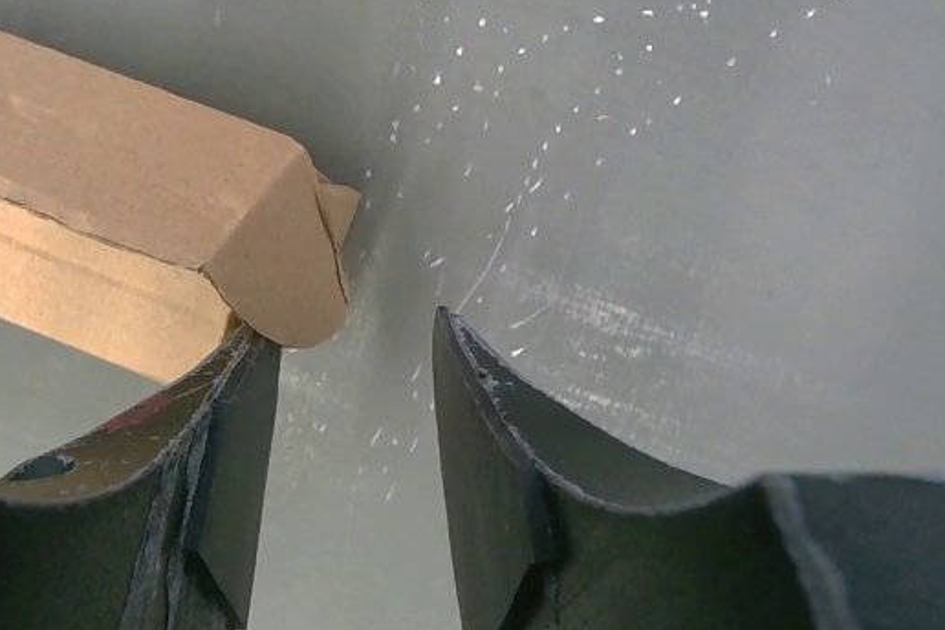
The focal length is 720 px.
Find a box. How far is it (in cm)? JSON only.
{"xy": [119, 217], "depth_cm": 13.8}
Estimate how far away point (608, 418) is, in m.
0.235
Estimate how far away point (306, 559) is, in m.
0.246
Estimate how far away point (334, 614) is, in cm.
24.6
